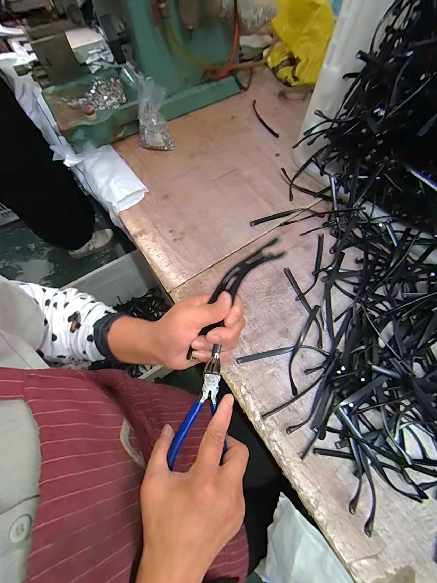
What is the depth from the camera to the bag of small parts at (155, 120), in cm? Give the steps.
Edge pixels: (151, 78), (154, 150)
True size across the line of sight ≈ 14.4 cm
Size in the image = √((154 − 151)² + (150 − 78)²) = 72 px
Focal length ≈ 250 px
Distance = focal length × true size ÷ size in the image = 250 × 14.4 ÷ 72 = 50.0 cm
